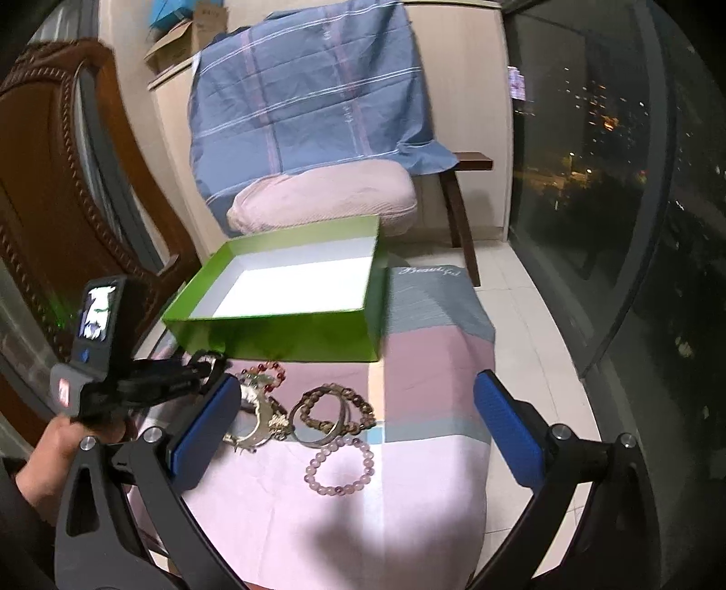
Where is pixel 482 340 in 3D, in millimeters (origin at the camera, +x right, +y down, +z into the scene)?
(145, 53, 302)

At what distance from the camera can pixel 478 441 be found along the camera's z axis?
205 millimetres

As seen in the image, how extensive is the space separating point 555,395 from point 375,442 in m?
0.667

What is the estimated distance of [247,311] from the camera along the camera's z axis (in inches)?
15.65

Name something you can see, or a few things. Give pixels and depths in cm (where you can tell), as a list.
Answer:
- pink-and-grey cloth-covered table (431, 363): 26.5 cm
- empty green box (291, 336): 27.5 cm
- brown bead bracelet (336, 409)

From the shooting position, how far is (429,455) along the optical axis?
0.195 meters

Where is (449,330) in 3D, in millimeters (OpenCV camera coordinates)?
(98, 38, 291)

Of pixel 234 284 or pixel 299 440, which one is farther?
pixel 234 284

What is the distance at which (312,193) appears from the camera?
53.4 cm

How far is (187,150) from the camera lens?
1031 mm

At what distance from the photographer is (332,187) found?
21.32 inches

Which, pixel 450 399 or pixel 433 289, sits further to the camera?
pixel 433 289

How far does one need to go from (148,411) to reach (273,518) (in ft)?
0.759

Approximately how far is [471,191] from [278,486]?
3.941 ft

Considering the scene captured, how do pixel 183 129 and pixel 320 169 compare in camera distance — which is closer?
pixel 320 169

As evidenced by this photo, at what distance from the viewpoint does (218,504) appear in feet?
0.584

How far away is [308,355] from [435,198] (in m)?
1.023

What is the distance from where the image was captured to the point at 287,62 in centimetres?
74.8
